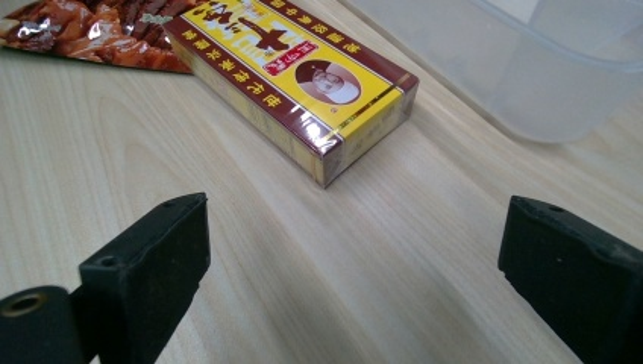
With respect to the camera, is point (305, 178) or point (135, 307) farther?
point (305, 178)

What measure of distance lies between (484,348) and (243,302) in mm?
85

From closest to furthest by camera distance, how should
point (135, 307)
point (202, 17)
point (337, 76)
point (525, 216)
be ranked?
point (135, 307) < point (525, 216) < point (337, 76) < point (202, 17)

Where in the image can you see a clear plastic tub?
(531, 61)

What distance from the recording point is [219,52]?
15.4 centimetres

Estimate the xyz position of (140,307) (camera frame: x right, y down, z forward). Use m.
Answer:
(-0.034, 0.023, 0.061)

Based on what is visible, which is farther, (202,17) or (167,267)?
(202,17)

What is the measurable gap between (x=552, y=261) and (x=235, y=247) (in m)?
0.104

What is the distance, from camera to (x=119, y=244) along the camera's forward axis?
6.4 cm

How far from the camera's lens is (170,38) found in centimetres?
17.1

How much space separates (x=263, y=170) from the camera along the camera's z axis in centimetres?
15.0

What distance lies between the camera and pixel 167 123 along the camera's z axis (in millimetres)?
169

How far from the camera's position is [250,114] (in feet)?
0.496

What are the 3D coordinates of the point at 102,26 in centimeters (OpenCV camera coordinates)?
(-13.4, -9.5, 20.0)

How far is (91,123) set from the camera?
0.173 m

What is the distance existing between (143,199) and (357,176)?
96 millimetres

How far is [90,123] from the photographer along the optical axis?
0.173 metres

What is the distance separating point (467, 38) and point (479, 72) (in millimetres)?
15
